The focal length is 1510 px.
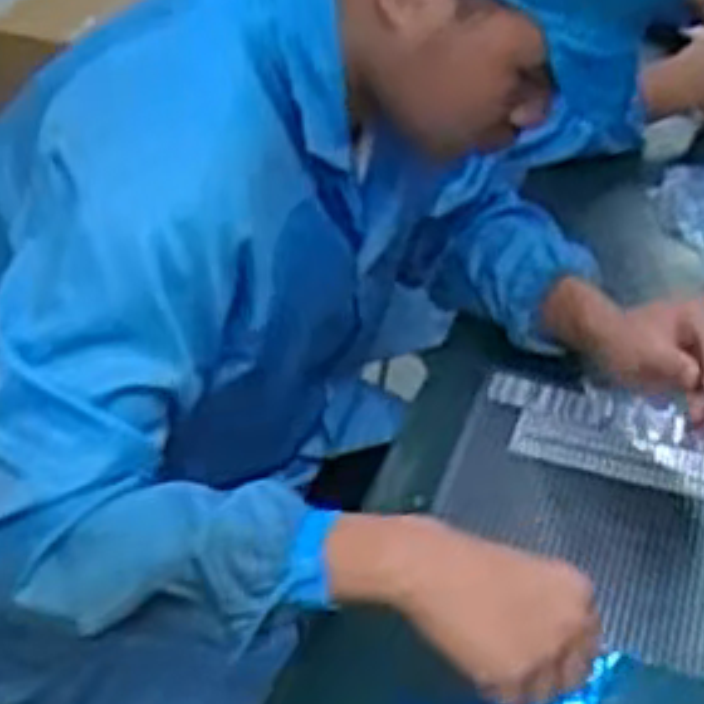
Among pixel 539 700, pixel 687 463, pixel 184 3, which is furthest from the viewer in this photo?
pixel 687 463

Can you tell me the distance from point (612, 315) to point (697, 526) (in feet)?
0.559

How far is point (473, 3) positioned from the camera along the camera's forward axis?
94.9 cm

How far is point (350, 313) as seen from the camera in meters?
1.217

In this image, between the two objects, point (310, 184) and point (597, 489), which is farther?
point (597, 489)

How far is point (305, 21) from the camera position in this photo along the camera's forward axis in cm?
102.0

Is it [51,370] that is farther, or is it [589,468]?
[589,468]

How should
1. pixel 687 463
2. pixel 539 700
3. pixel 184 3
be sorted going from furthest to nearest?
1. pixel 687 463
2. pixel 184 3
3. pixel 539 700

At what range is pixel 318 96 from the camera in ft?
3.334

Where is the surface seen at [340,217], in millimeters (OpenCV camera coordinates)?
(-8, -98, 1104)

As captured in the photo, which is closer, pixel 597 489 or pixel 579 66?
pixel 579 66

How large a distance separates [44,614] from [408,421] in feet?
1.567

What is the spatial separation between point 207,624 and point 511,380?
42.4cm

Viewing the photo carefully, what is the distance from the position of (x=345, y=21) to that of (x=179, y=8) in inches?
4.81

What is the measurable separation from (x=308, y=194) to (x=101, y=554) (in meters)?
0.279

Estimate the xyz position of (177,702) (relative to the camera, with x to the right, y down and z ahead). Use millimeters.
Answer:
(-131, 264, 1131)

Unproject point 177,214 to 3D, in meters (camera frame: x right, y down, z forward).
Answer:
(-0.112, -0.088, 0.960)

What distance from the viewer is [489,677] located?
891 mm

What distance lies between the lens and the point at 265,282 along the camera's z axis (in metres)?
0.990

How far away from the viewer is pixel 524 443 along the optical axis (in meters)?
1.215

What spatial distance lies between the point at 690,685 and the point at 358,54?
467mm

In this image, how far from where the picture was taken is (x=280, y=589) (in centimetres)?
88.4

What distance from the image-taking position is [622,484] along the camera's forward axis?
3.882 ft
